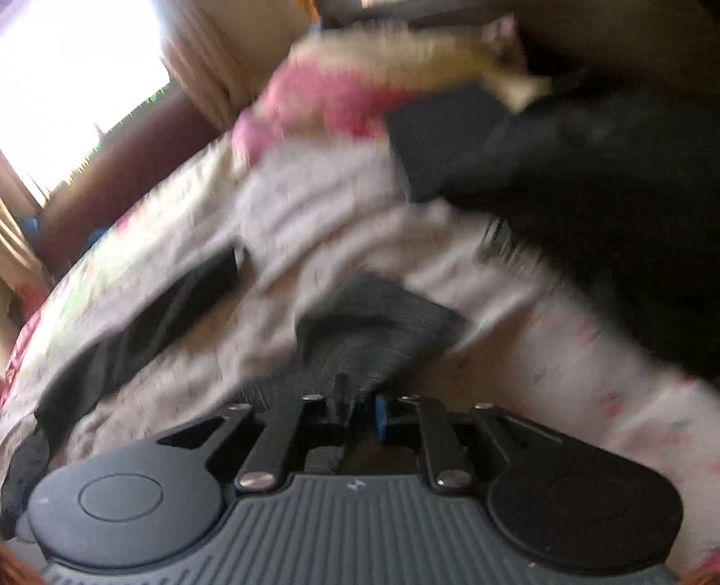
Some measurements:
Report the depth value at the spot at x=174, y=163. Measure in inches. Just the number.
67.9

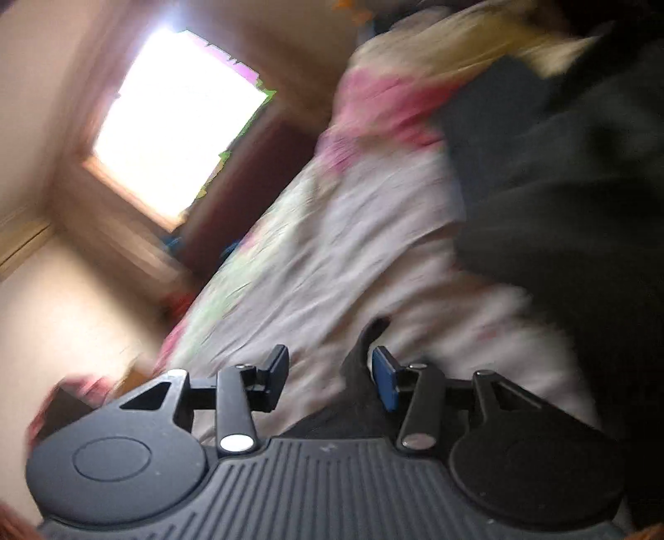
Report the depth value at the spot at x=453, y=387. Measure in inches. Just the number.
3.2

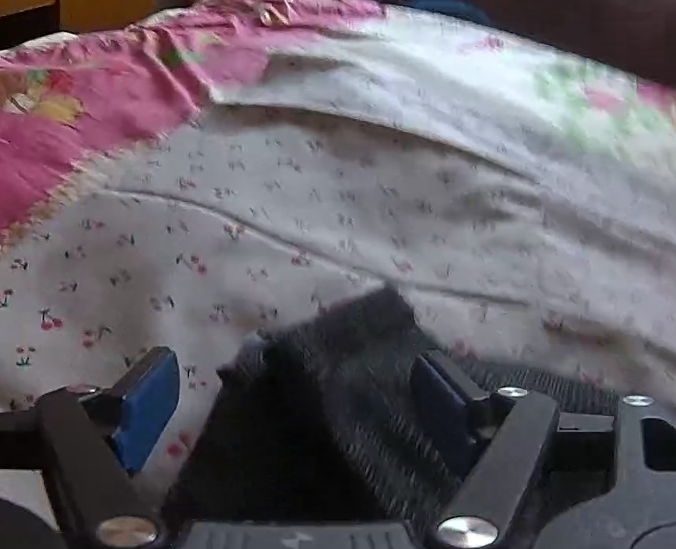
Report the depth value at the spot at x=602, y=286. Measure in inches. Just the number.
15.2

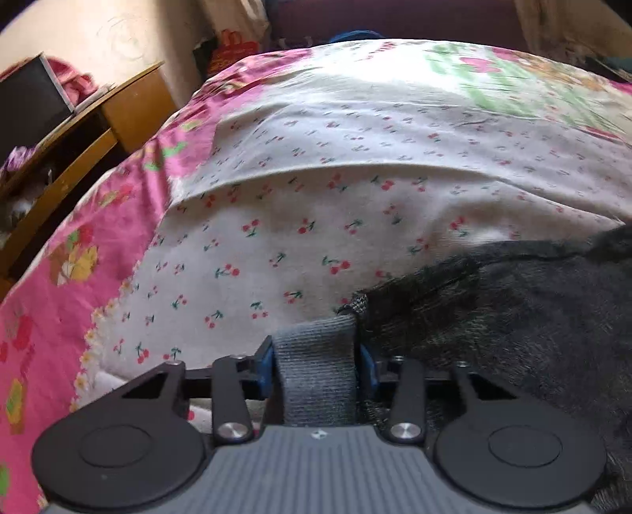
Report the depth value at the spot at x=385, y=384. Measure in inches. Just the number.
3.5

